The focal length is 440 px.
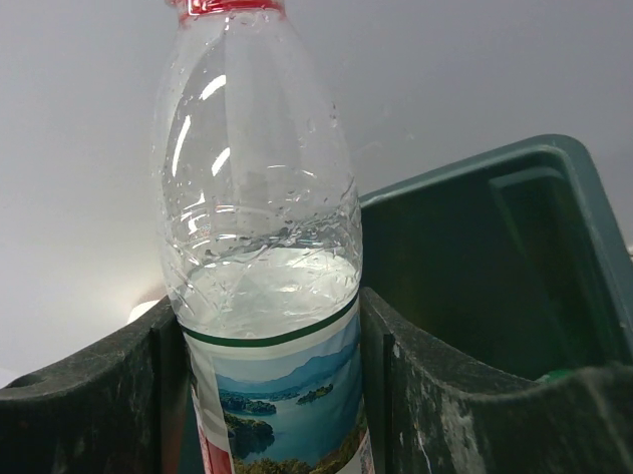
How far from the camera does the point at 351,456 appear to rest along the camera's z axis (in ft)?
0.392

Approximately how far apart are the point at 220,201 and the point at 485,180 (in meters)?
0.193

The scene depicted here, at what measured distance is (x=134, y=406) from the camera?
0.273 feet

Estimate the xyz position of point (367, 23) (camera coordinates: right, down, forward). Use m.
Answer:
(0.037, -0.157, 0.321)

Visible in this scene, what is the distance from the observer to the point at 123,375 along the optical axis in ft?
0.260

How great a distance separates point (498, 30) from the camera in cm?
32.0

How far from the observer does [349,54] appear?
1.109 feet

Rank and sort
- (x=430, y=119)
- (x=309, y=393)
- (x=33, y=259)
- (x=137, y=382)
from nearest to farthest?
(x=137, y=382)
(x=309, y=393)
(x=430, y=119)
(x=33, y=259)

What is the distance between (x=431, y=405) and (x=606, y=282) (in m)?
0.157

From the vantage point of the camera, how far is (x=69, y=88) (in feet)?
1.167

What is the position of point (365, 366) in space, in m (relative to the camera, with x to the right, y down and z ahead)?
(0.014, 0.037, 0.125)

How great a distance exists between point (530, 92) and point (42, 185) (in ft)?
1.552

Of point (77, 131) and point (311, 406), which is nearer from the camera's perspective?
point (311, 406)

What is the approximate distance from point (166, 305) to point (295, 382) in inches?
1.68

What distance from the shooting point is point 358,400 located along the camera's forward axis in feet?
0.398

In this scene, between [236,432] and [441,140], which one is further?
[441,140]

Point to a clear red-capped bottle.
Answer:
(258, 197)

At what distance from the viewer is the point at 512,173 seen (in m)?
0.251
